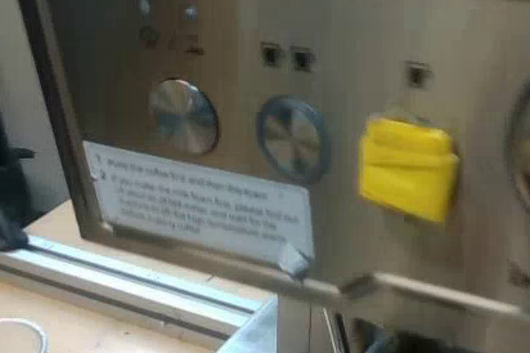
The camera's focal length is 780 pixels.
**For my lab report, what is the width of the yellow button at (408, 160)? Tell me briefly.**
The estimated width of the yellow button at (408, 160) is 2.2 cm.

